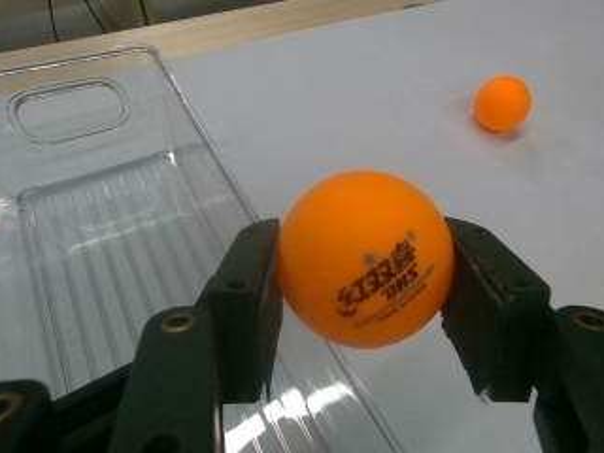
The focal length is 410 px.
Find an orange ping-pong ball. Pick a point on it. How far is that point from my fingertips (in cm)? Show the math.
Where the fingertips would meet: pixel (356, 253), depth ≈ 11.4 cm
Orange ping-pong ball: pixel (367, 248), depth ≈ 6.8 cm
Ahead = object depth − fingertip depth = 6.8 − 11.4 = -4.6 cm
Right of the fingertips ≈ -0.2 cm
Down from the fingertips ≈ -0.4 cm
Total distance = √(ahead² + right² + down²) = √((-4.6)² + (-0.2)² + (-0.4)²) = 4.6 cm
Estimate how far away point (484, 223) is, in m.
0.259
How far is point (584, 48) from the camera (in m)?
0.416
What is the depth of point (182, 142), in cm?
26.7
